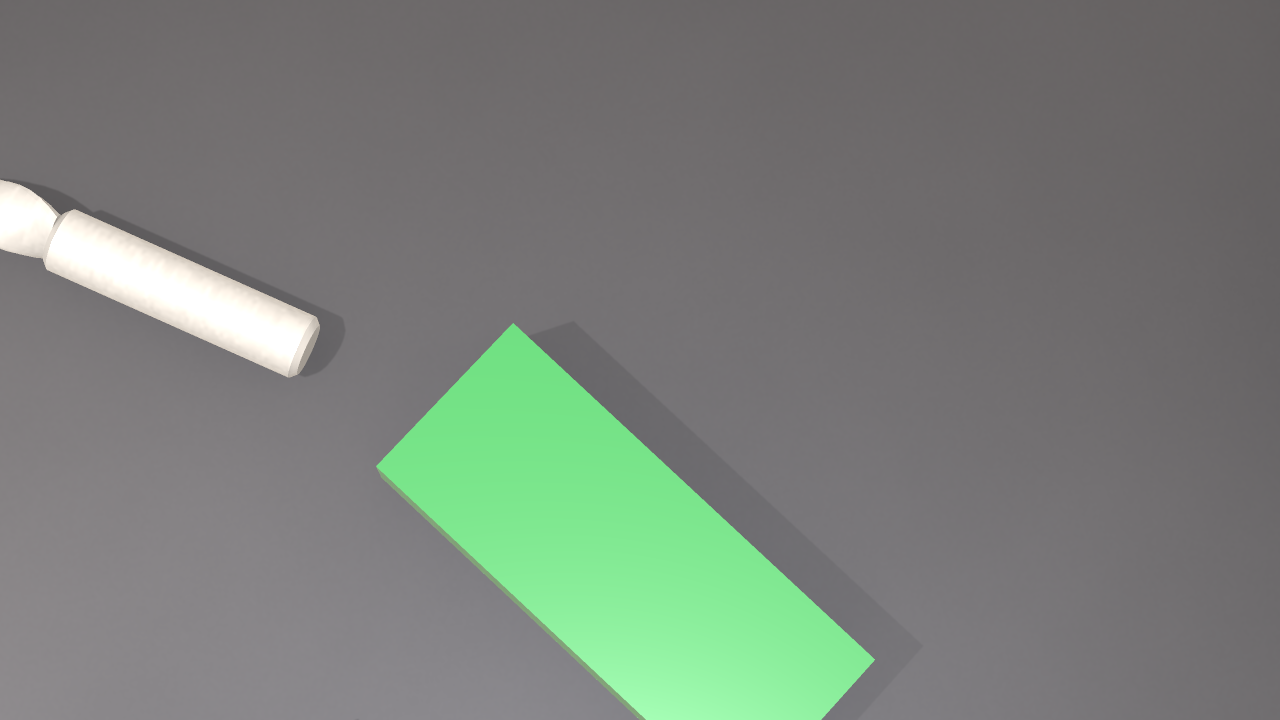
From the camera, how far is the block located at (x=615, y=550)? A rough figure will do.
Approximately 31 cm.
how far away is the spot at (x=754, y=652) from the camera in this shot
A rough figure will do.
Approximately 30 cm.
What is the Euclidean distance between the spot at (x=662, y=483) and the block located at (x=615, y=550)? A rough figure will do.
Approximately 1 cm.
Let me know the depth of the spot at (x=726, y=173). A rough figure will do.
Approximately 33 cm.
